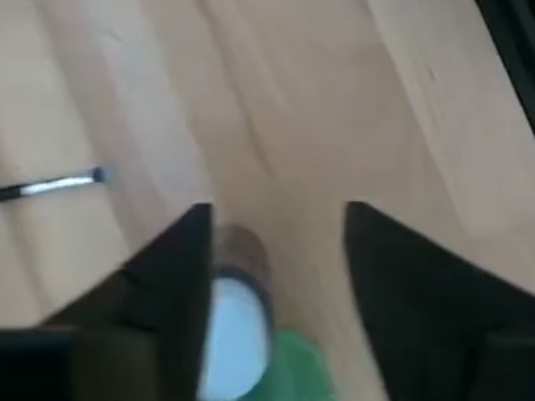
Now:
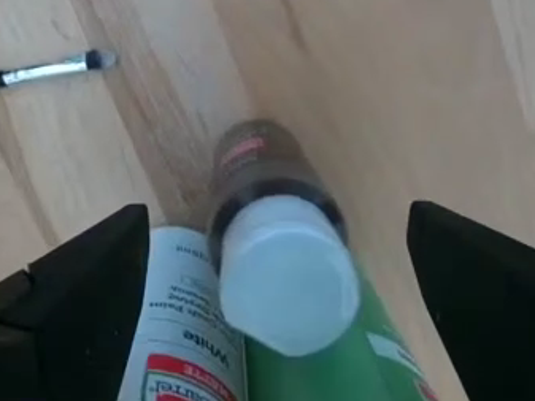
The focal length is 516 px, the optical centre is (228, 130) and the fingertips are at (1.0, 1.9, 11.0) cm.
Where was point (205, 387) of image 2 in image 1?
out of view
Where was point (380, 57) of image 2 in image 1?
[328, 171]
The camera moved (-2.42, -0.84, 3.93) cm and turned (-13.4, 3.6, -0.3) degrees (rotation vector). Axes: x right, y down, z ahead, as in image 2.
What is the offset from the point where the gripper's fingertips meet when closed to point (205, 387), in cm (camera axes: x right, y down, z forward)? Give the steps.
Match in image 1: out of view, so can't triangulate
Estimated depth: about 12.3 cm
Right of the camera = (x - centre x) * depth / focal length = (205 - 228) * 12.3 / 516 = -0.5 cm
Down from the camera = (y - centre y) * depth / focal length = (387 - 130) * 12.3 / 516 = 6.1 cm
From the fingertips = (right, down, depth) - fingertips = (-0.5, 6.1, 12.3) - (1.0, 1.9, 11.0) = (-1.5, 4.2, 1.3) cm
Is that point where the fingertips would close? no
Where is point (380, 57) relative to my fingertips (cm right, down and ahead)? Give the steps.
Match in image 1: (328, 171)
Lens distortion: small
Corrected for the turn = (328, 171) rotated by (13.4, -3.6, 0.3) degrees = (295, 50)
Shift in x = 295 - 380 = -85 px
Pixels from centre = 295 - 228 = 67 px
Depth = (focal length * move right - pixels from centre * move ahead) / shift = (516 * (-2.42) - 67 * 3.93) / (-85) = (-1248.72 - 263.31) / (-85) = -1512.03 / (-85) = 17.8 cm
Right of the camera = (x - centre x) * depth / focal length = (380 - 228) * 17.8 / 516 = 5.2 cm
Down from the camera = (y - centre y) * depth / focal length = (57 - 130) * 17.8 / 516 = -2.5 cm
From the fingertips = (right, down, depth) - fingertips = (5.2, -2.5, 17.8) - (1.0, 1.9, 11.0) = (4.2, -4.4, 6.8) cm
Is that point where the fingertips would close? no
